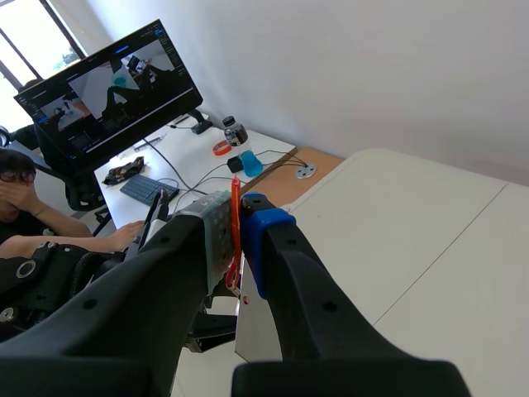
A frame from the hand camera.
Which sits closer to the frame's right border: the blue liquid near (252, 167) or the monitor?
=> The blue liquid
After turning the picture upside down, would the blue liquid end up nearer the bottom edge than the monitor?
=> No
If someone named the wrong side of the monitor for the blue liquid from the camera's view, which side would a correction say: left or right?
=> Right
